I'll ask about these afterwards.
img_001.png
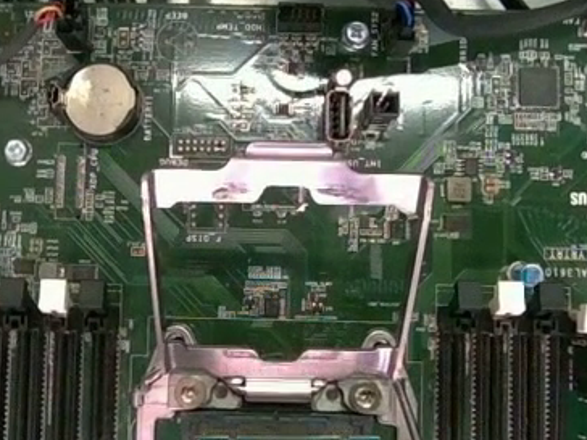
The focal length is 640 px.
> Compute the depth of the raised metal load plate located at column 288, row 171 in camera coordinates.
0.132 m
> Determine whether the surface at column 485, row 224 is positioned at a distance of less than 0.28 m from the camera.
yes
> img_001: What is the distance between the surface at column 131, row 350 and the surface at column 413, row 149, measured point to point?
0.096 m
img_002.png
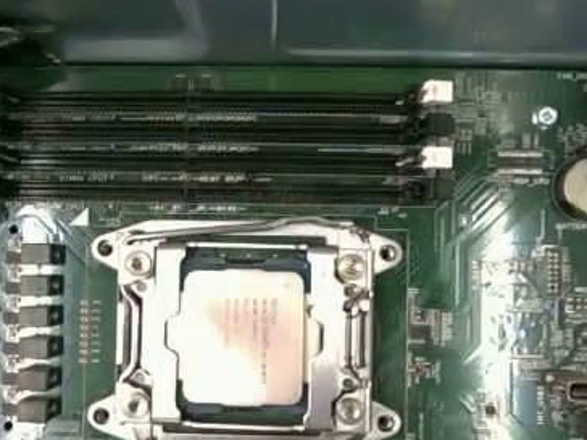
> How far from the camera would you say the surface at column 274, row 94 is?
0.216 m
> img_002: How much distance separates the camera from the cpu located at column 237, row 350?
0.202 m
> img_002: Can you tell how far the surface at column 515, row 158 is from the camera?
0.220 m
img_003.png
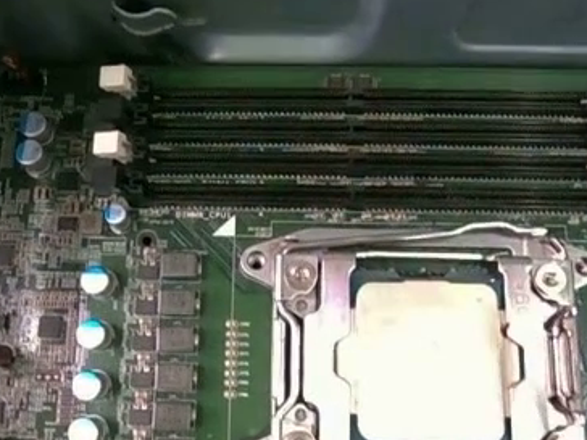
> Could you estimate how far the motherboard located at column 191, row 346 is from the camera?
0.172 m
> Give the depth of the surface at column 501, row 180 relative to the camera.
0.193 m
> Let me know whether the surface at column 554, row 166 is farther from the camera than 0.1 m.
yes
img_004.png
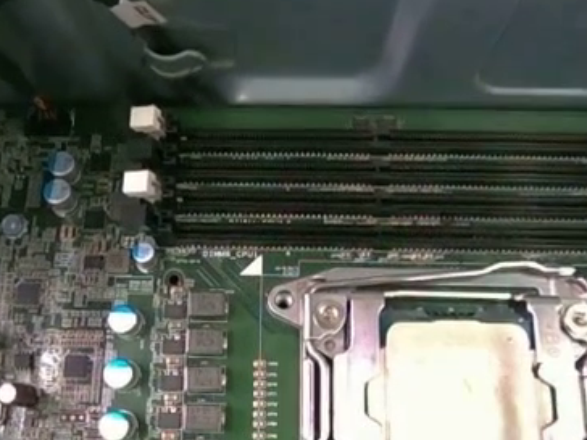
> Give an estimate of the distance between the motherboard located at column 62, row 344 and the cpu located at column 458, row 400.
0.111 m
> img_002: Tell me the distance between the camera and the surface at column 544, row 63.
0.222 m
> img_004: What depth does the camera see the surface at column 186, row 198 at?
0.189 m
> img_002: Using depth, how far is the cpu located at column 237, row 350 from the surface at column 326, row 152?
0.071 m
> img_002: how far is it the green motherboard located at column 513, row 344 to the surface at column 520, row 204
0.047 m
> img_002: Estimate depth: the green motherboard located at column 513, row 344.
0.214 m
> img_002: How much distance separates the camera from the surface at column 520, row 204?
0.218 m
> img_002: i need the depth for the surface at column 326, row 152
0.215 m
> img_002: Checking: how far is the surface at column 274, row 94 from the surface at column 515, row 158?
0.083 m
